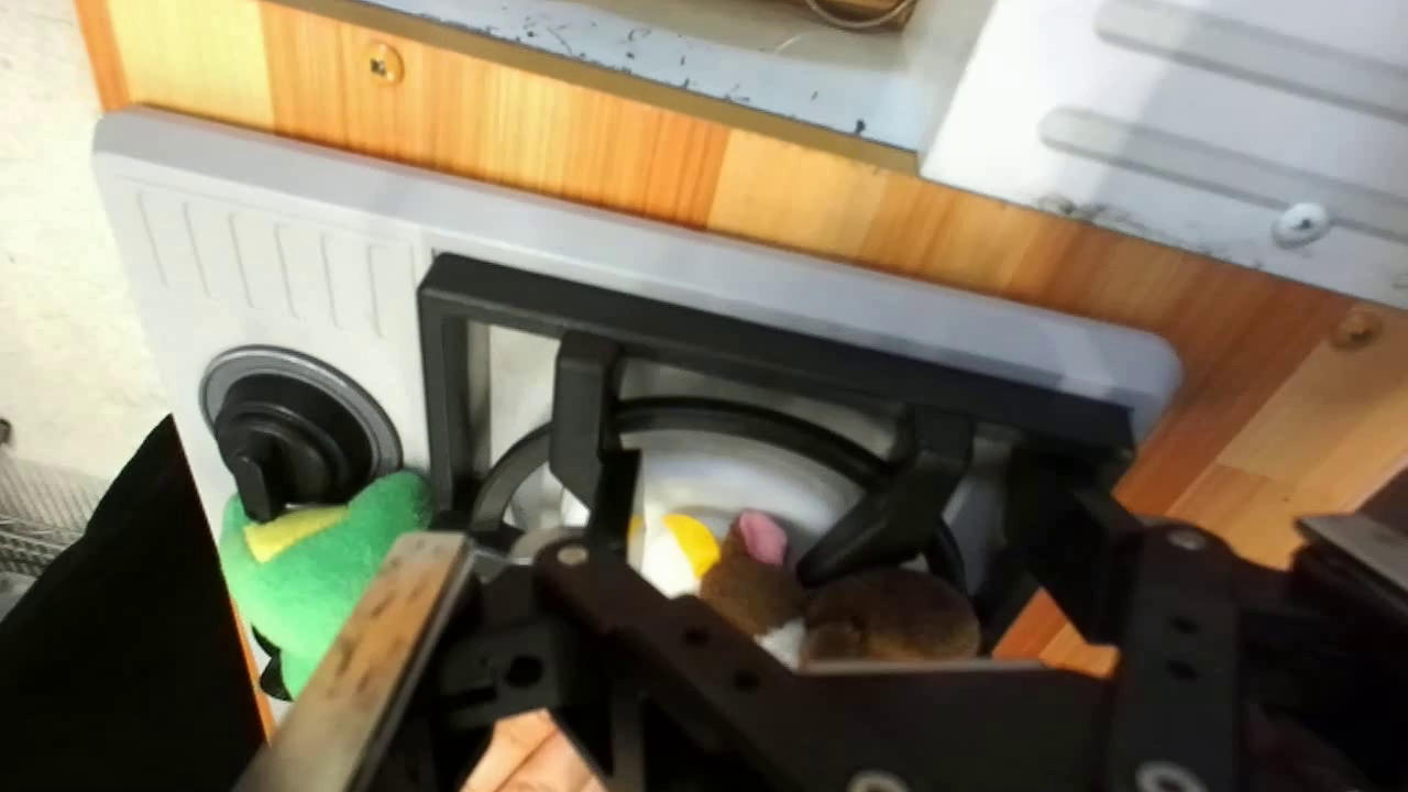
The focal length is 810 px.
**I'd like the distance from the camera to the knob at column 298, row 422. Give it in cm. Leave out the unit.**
18.2

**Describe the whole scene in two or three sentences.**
A grey toy-like stove with a black burner grate and a black dial sits on a wood-grain surface, seen from above. Plush items, including a green one and a brown one with a pink part, are on or beside it. Dark mechanical gripper parts cover much of the lower part of the view, and a bit of a person's hand shows at the bottom.

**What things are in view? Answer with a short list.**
Stove, burner grate, black dial, plush items, gripper, part of a hand

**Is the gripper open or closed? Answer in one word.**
Open

